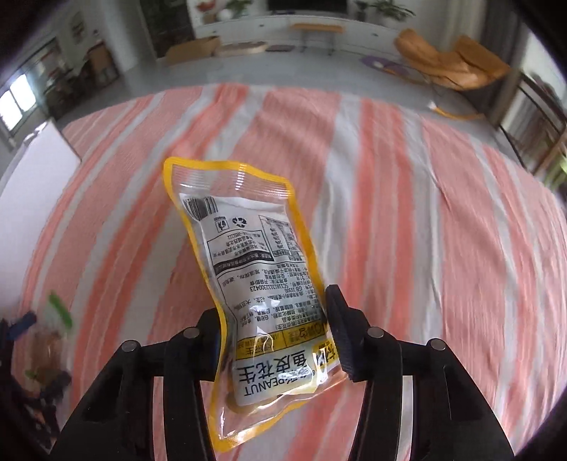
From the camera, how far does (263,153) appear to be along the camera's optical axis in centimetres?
15.1

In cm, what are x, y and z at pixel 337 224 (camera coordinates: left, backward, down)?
(-3.2, -12.2, -0.6)

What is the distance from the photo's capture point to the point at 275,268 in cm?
8.9

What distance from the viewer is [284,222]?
107 millimetres

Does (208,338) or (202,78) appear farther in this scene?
(202,78)

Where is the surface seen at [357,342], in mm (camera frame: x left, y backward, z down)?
(-27, -67, 38)

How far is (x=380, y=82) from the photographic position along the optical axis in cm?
122.6

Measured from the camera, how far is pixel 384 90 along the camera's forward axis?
1.165 meters

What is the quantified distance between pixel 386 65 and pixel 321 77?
0.733 metres

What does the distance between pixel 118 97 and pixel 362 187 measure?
302.2cm

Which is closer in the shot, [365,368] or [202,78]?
[365,368]

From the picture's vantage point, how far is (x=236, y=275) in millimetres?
84

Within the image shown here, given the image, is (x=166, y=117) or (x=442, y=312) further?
(x=166, y=117)

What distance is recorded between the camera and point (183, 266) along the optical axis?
4.53 inches

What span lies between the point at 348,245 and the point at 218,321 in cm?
7.7

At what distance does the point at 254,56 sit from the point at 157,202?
2233 millimetres

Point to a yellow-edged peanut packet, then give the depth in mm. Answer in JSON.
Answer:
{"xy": [254, 277], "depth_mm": 83}

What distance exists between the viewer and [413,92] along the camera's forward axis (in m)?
1.173
